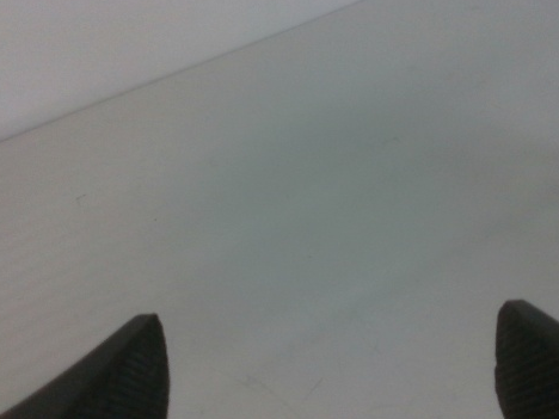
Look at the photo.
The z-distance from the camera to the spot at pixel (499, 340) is 115 mm.
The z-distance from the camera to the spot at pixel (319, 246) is 414 mm.
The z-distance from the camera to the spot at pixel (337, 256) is 406 mm.
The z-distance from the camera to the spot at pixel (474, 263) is 383 mm.
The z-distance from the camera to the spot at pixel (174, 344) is 375 mm.
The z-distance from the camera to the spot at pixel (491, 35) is 567 mm.
